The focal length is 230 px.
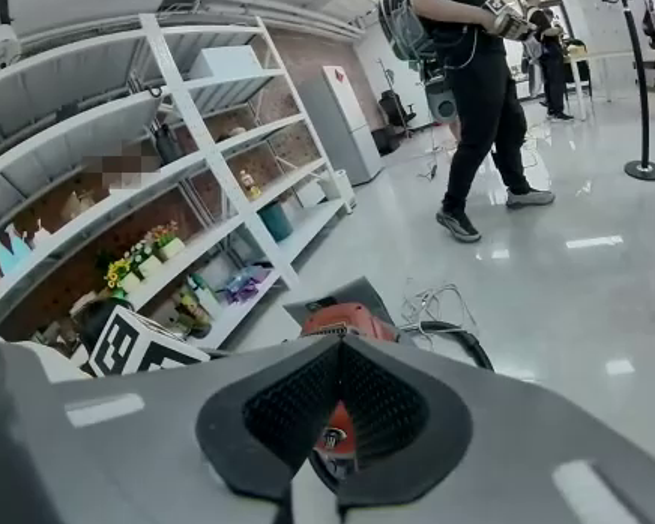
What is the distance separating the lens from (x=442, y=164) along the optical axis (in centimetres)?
213.8

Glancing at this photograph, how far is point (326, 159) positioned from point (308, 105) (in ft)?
3.73

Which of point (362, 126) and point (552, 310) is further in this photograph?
point (362, 126)

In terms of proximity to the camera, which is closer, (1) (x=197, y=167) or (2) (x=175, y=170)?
(2) (x=175, y=170)

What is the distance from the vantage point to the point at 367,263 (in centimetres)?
136.6

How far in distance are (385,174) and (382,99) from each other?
2.66 metres

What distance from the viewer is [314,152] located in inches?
108.08

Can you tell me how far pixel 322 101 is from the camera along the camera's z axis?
88.95 inches

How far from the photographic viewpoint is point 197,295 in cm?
120.1

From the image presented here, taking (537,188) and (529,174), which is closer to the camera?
(537,188)

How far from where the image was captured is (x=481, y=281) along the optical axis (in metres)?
0.85

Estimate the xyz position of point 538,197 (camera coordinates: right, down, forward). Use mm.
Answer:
(1171, -328, 936)

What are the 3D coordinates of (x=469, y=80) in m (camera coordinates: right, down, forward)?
(0.576, -0.734, 0.653)

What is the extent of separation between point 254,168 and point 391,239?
58.69 inches

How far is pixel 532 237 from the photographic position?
84.9 centimetres

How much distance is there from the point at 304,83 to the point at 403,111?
2636 mm

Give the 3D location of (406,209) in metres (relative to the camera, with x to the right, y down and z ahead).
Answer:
(0.621, -0.408, 1.696)

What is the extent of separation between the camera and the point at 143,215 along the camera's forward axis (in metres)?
1.35

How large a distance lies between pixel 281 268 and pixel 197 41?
1.72 meters

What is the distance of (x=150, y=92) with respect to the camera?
0.81 m

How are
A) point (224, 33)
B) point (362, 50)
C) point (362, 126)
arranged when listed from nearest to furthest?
point (224, 33) < point (362, 126) < point (362, 50)

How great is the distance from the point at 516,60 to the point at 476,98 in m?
4.68

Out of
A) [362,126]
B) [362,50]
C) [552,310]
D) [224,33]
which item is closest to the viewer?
[552,310]
